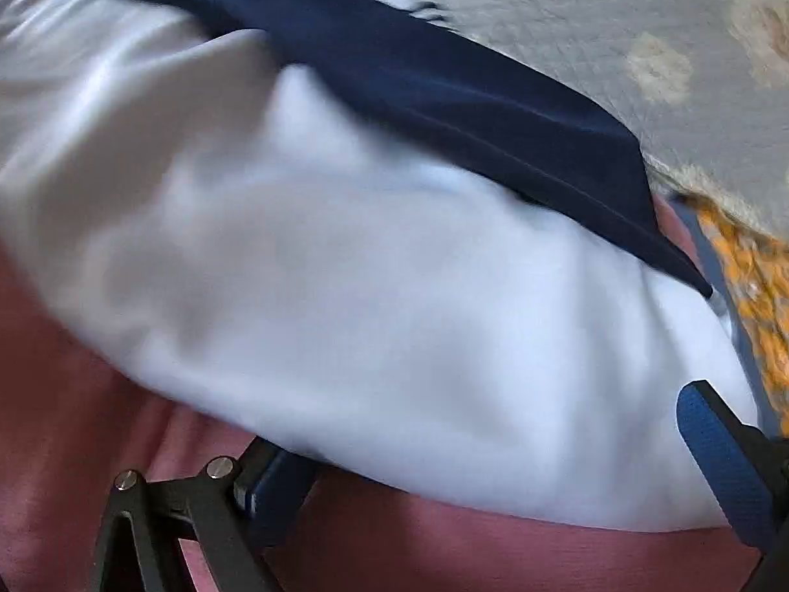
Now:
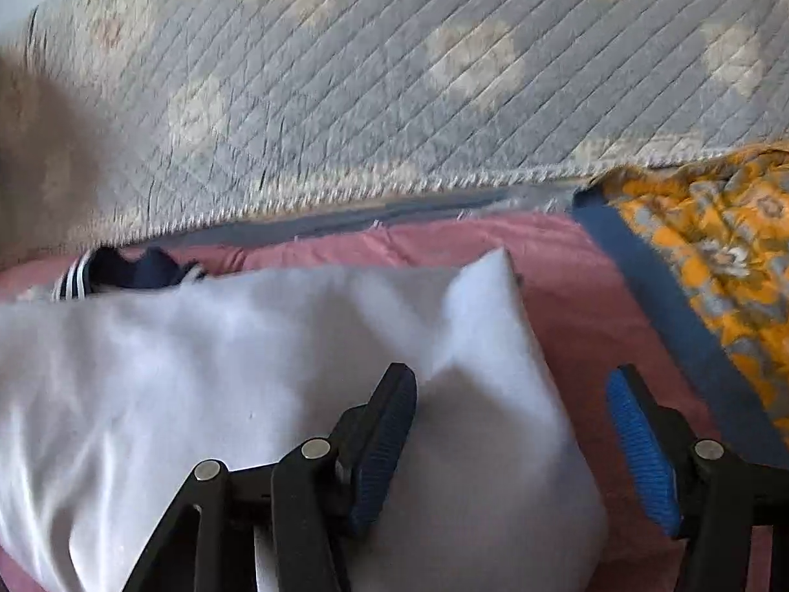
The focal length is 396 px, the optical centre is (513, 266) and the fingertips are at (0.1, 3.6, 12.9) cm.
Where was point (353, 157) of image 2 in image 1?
[552, 73]
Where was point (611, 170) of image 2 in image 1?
[698, 193]
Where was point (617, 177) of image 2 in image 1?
[701, 200]
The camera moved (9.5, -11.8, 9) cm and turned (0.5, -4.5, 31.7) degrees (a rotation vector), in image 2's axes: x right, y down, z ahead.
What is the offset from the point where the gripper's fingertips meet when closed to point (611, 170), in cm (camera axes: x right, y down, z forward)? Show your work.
In image 1: (698, 193)
Lens distortion: too large to triangulate
Estimated depth ≈ 34.6 cm
Right of the camera ≈ 8.9 cm
Down from the camera ≈ -8.8 cm
From the fingertips = (right, down, depth) − fingertips = (8.9, -8.8, 34.6) − (0.1, 3.6, 12.9) = (8.8, -12.4, 21.7) cm
Between the fingers? no
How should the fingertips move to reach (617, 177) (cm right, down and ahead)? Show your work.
In image 1: (701, 200)
Lens distortion: too large to triangulate
Estimated depth ≈ 35.2 cm
Right of the camera ≈ 9.7 cm
Down from the camera ≈ -8.3 cm
From the fingertips = (right, down, depth) − fingertips = (9.7, -8.3, 35.2) − (0.1, 3.6, 12.9) = (9.6, -11.9, 22.3) cm
Between the fingers? no
